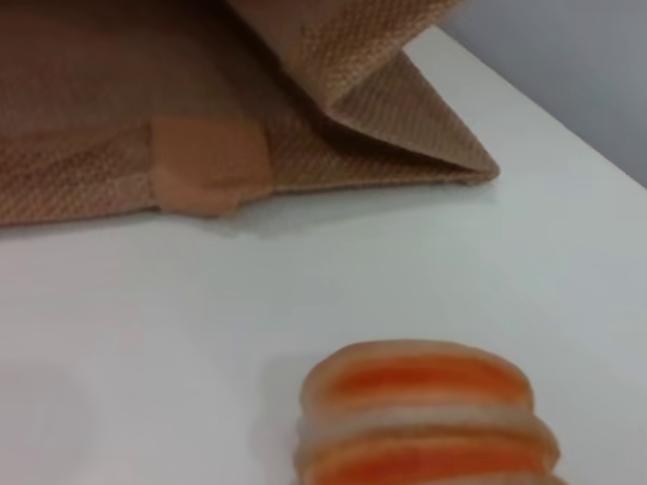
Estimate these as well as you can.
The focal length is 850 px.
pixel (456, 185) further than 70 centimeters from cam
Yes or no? No
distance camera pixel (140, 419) 25.3 centimeters
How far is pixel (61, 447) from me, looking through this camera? 24.1 centimeters
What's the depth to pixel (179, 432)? 25.3 centimeters
